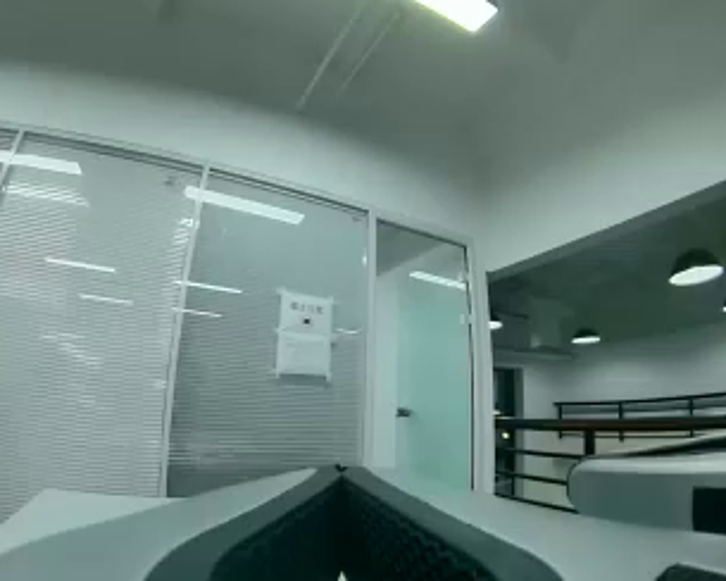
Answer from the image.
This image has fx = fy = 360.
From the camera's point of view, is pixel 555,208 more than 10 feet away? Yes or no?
no
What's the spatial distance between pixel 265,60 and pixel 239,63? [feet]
0.7
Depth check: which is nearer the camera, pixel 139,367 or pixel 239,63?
pixel 139,367
